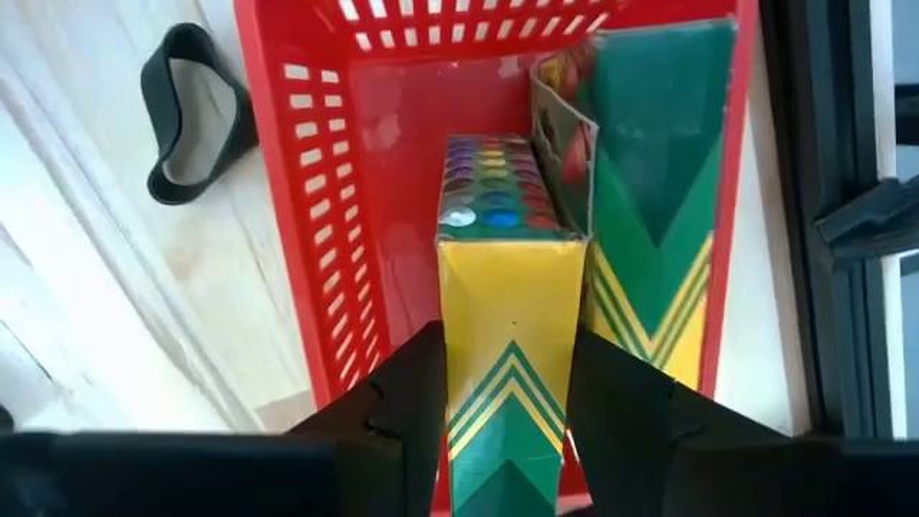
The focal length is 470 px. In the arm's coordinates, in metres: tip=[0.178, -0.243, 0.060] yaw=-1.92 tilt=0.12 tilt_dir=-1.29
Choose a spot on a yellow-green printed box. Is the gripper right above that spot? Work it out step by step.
Yellow-green printed box: at (506, 303)
Where the gripper would land: (504, 339)
Gap right in the picture: about -0.004 m
Gap up in the picture: about 0.018 m
Picture right, in the arm's axes = (cos(yaw), sin(yaw)) = (cos(-1.92), sin(-1.92)) = (-0.342, -0.940)
Picture up, in the arm's axes = (-sin(yaw), cos(yaw)) = (0.940, -0.342)
Move = gap right * picture right + gap up * picture up = -0.004 * (-0.342, -0.940) + 0.018 * (0.940, -0.342) = (0.018, -0.002) m
Goal = tip + move = (0.178, -0.243) + (0.018, -0.002) = (0.196, -0.245) m
Distance to move = sqrt(0.018^2 + (-0.002)^2) = 0.018 m
Lined up (within 0.02 m)? 0.018 < 0.02, so yes
